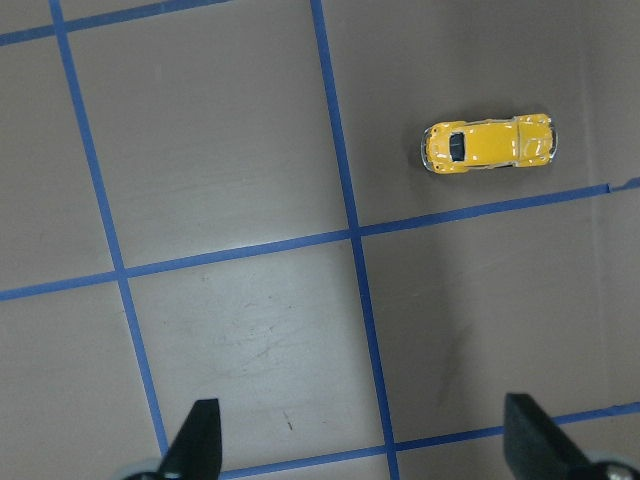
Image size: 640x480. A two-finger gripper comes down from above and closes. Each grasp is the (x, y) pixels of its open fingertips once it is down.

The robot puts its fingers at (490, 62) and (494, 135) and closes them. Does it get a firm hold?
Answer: No

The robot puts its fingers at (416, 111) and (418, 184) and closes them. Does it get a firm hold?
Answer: No

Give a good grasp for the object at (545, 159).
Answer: [[485, 109], [488, 179]]

